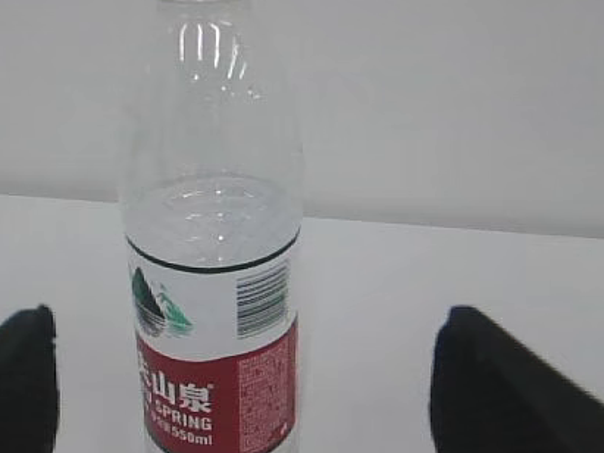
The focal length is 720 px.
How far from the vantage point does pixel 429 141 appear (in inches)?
19.15

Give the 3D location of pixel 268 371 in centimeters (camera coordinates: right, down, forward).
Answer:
(-1.2, 5.1, 26.0)

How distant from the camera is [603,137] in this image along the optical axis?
0.474 meters

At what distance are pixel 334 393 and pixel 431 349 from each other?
0.062 metres

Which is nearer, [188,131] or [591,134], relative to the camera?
[188,131]

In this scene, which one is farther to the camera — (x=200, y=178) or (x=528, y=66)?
(x=528, y=66)

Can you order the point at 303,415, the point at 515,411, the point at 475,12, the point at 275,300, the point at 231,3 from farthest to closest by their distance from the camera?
the point at 475,12, the point at 303,415, the point at 275,300, the point at 231,3, the point at 515,411

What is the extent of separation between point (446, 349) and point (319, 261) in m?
0.344

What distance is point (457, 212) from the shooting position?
51.2cm

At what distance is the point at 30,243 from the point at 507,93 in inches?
12.69

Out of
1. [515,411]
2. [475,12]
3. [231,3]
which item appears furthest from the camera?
[475,12]

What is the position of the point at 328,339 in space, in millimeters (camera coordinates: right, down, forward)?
(14, 60, 394)

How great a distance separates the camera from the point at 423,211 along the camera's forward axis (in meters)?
0.514

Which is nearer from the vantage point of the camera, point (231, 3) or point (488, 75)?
point (231, 3)

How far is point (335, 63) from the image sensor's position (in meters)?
0.463

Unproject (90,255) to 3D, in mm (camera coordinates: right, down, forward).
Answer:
(-135, 18, 454)

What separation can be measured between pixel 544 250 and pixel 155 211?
12.50 inches

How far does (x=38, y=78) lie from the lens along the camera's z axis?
48.7 cm

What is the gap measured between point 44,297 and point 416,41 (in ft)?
0.898

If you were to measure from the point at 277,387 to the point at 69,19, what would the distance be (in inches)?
12.23

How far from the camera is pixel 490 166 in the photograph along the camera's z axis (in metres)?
0.492

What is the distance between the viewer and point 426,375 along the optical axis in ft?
1.219

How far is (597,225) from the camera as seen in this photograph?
50.7cm
